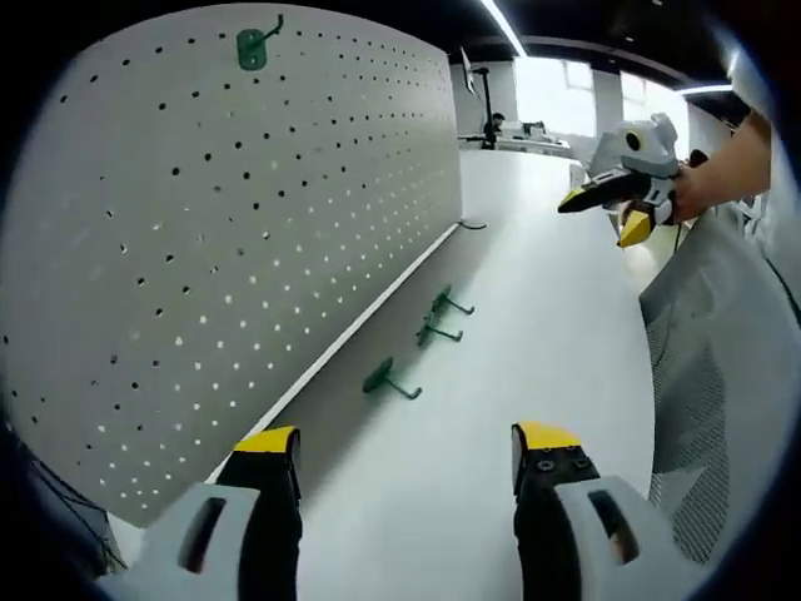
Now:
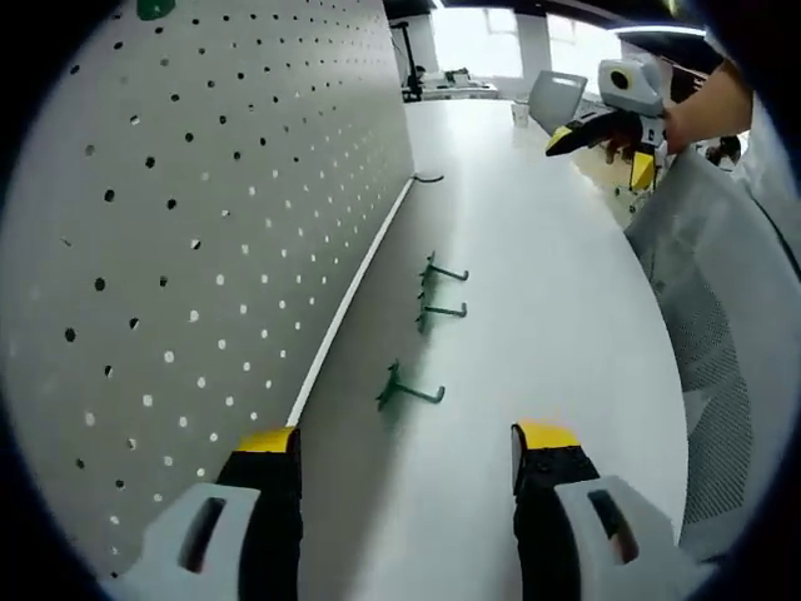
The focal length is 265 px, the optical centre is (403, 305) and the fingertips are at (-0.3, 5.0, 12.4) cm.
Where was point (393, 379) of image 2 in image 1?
[384, 371]
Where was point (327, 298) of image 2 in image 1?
[339, 315]
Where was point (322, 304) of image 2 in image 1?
[331, 321]
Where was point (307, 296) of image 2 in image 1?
[320, 310]
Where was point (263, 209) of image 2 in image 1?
[298, 235]
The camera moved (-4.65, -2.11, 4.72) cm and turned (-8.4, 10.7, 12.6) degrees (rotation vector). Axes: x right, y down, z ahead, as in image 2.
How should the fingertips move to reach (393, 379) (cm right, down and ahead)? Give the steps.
Same point in image 1: (384, 371)
Lens distortion: small
With the camera's turn undone = (384, 371) rotated by (8.4, -10.7, -12.6) degrees = (345, 340)
Disparity in x = 345 - 393 = -48 px
Pixels from centre = 345 - 403 = -58 px
Depth = (focal length · move right - pixels from centre · move ahead) / disparity = (265 · (-4.65) - (-58) · 4.72) / (-48) = (-1232.25 - (-273.76)) / (-48) = -958.49 / (-48) = 20.0 cm
Right of the camera ≈ -0.8 cm
Down from the camera ≈ 5.7 cm
From the fingertips = (right, down, depth) - fingertips = (-0.8, 5.7, 20.0) - (-0.3, 5.0, 12.4) = (-0.5, 0.7, 7.6) cm
Between the fingers? no
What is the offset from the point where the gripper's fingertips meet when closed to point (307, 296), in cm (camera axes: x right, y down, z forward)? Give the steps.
Same point in image 1: (320, 310)
Lens distortion: too large to triangulate
Depth ≈ 20.4 cm
Right of the camera ≈ -7.8 cm
Down from the camera ≈ -0.8 cm
From the fingertips = (right, down, depth) - fingertips = (-7.8, -0.8, 20.4) - (-0.3, 5.0, 12.4) = (-7.5, -5.8, 8.0) cm
Between the fingers? no
